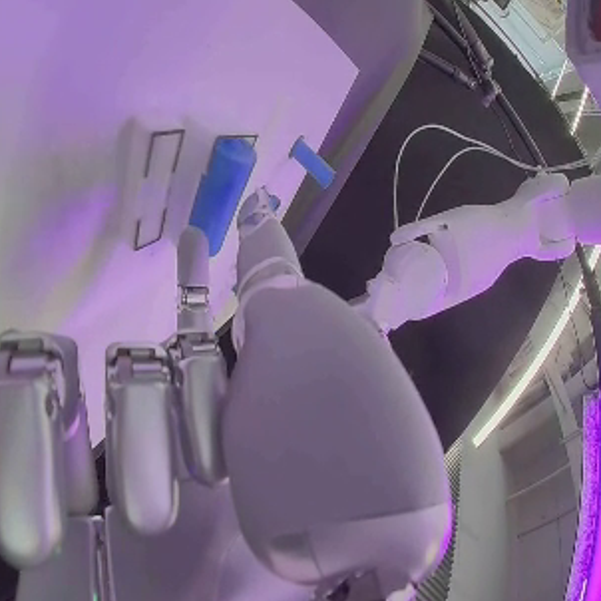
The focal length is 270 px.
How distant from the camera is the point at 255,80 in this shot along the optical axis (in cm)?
14.3

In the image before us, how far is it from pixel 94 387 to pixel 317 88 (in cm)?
28.8

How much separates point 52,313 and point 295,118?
0.22 meters

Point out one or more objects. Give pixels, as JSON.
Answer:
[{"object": "similar lamp", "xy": [596, 496]}]

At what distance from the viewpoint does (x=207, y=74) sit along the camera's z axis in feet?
0.36

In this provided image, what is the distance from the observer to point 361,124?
45.1 cm

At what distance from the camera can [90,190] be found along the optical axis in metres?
0.09

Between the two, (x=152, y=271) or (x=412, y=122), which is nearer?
(x=152, y=271)

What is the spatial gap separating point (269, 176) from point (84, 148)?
18.4 centimetres

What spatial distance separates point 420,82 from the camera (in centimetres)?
57.8

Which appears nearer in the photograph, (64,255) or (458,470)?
(64,255)

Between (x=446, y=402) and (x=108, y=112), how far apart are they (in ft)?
4.22

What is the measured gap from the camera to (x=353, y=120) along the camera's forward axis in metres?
0.39

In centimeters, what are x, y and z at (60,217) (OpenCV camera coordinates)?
(-9.7, -2.9, 8.0)

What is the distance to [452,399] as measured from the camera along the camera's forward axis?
1.06m

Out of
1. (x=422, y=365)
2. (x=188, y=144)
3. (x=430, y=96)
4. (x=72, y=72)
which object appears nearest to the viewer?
(x=72, y=72)

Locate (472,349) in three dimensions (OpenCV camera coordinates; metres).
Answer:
(0.680, 0.142, 0.958)

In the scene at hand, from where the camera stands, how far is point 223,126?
145mm
